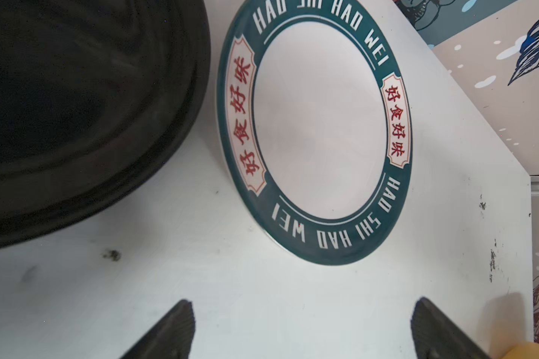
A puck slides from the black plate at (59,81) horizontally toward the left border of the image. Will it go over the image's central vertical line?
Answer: no
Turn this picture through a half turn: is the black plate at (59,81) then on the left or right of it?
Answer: right
